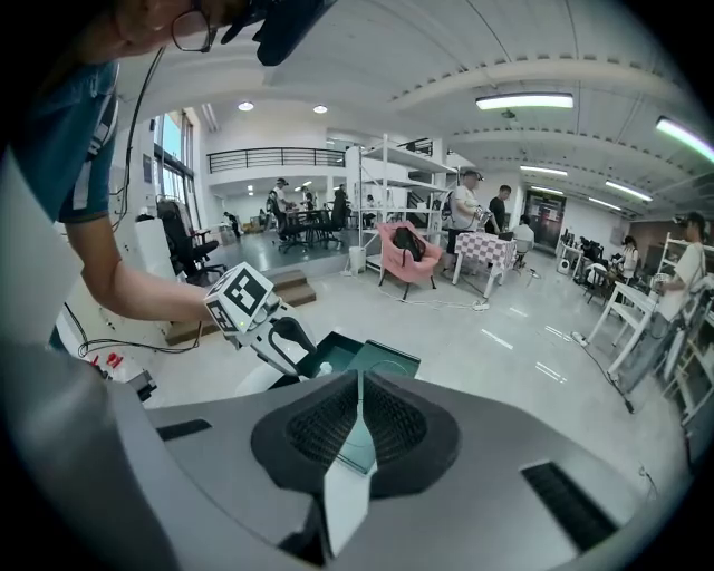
1. Could you figure out which of the spot at pixel (378, 253) and the spot at pixel (233, 149) is farther away?
spot at pixel (233, 149)
2. If I'm looking through this camera, how far away is the spot at pixel (312, 269) in m? Just the number.
2.67
3. Could you estimate how far the spot at pixel (452, 218) is from the camera in m? Just the number.
2.32
4. Which of the two, the spot at pixel (225, 200) or the spot at pixel (497, 297), is further from the camera?
spot at pixel (225, 200)
5. I'd like the distance from the camera to the spot at pixel (499, 369). (Unit: m) Just the number.
1.07
